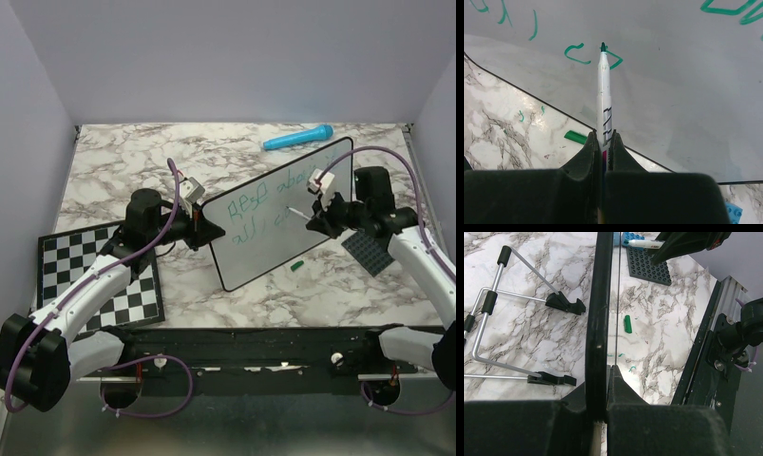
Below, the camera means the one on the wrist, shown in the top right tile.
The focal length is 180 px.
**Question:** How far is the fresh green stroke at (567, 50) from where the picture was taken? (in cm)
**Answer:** ~16.1 centimetres.

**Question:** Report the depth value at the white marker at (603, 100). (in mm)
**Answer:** ~119 millimetres.

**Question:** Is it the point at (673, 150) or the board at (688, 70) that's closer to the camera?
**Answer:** The board at (688, 70).

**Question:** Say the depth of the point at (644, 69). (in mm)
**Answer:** ~140 millimetres.

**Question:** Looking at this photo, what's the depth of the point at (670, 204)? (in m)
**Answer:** ~0.031 metres.

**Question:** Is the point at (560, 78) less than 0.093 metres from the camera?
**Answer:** No.

